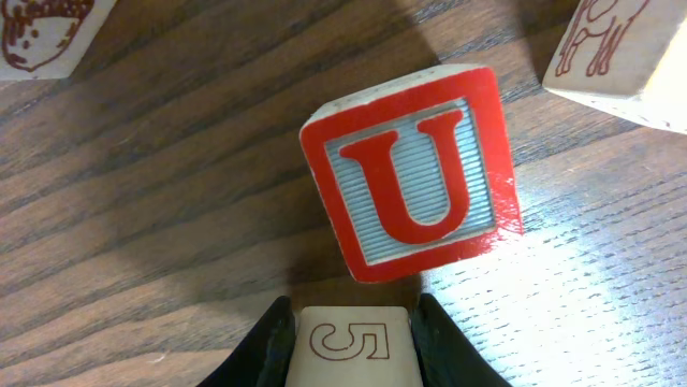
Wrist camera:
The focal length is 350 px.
deeper of point (508, 44) and point (92, 274): Point (92, 274)
point (266, 155) observed depth: 3.4 in
point (432, 40) distance from lens: 3.0 in
